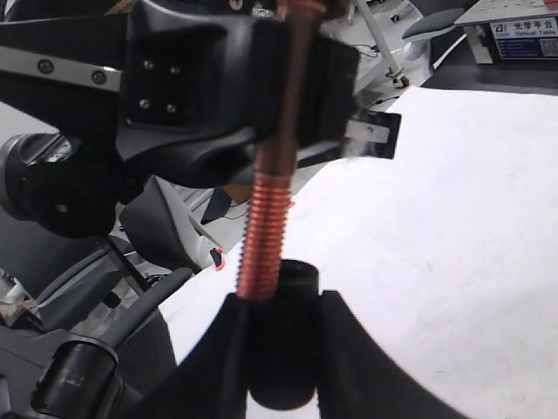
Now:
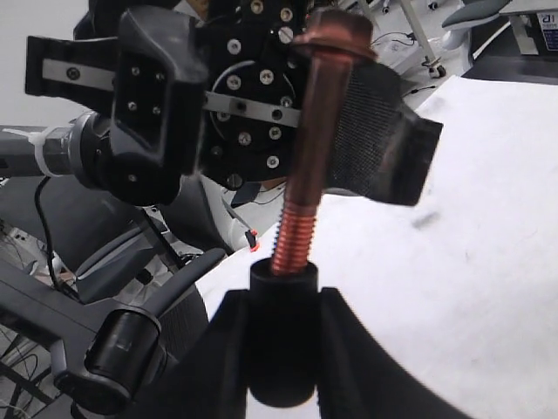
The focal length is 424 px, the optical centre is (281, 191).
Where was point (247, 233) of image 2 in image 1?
[212, 251]
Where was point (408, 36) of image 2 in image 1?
[372, 48]
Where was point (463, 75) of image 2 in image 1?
[423, 84]
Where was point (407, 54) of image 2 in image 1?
[372, 66]
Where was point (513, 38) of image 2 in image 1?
[469, 49]
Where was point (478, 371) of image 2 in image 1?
[442, 385]
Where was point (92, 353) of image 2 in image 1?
[40, 390]
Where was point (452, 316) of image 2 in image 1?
[416, 328]
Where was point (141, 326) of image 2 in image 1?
[95, 358]
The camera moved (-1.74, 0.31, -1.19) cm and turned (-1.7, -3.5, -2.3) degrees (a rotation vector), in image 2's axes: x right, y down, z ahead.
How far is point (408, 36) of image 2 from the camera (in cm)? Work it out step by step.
Same point in image 1: (372, 48)
Lens distortion: small
With the camera's turn undone = (372, 48) rotated by (1.7, 3.5, 2.3) degrees = (407, 36)
Disparity in x = 407 - 408 = -1 px, too small to triangulate
Estimated depth: about 325.2 cm
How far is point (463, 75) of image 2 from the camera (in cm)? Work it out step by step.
Same point in image 1: (423, 84)
Lens distortion: small
With the camera's turn undone = (423, 84) rotated by (1.7, 3.5, 2.3) degrees = (458, 74)
Disparity in x = 458 - 463 = -5 px, too small to triangulate
Estimated depth: about 83.1 cm
